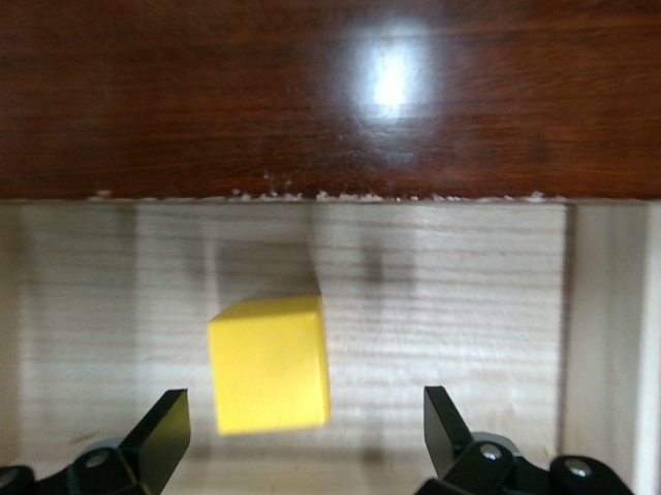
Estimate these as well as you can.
What's the distance between the light-wood drawer floor at (x=465, y=299) and the yellow block at (x=269, y=363)? No need to be exact. -> Approximately 12 cm.
How long would a straight line from the spot at (x=354, y=84) to the spot at (x=396, y=213) be? No need to be exact. -> Approximately 10 cm.
Determine the distance from the spot at (x=122, y=233) to the spot at (x=205, y=226). No need to be exact. -> Approximately 5 cm.
Let me know the depth of the spot at (x=122, y=233). No need to be exact. -> Approximately 22 cm.
